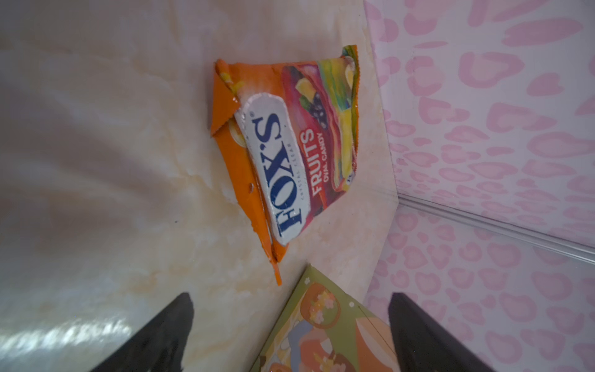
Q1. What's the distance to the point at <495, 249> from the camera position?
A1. It's roughly 62.3cm from the lens.

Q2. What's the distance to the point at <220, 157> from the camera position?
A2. It's roughly 13.1cm from the lens.

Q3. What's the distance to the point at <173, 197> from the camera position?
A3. It's roughly 11.4cm from the lens.

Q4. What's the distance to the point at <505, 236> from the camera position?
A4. It's roughly 61.9cm from the lens.

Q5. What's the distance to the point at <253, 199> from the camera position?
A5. It's roughly 11.4cm from the lens.

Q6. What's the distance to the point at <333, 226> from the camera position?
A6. It's roughly 29.9cm from the lens.

